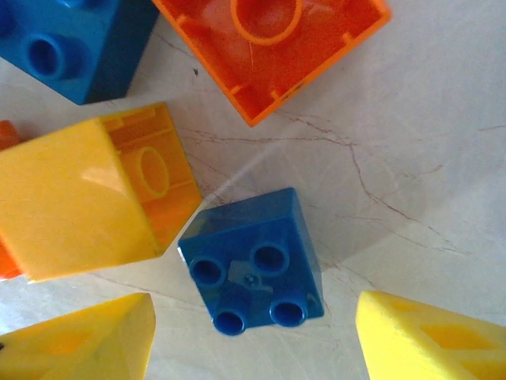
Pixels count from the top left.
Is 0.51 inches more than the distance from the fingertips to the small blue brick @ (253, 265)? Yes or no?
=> no
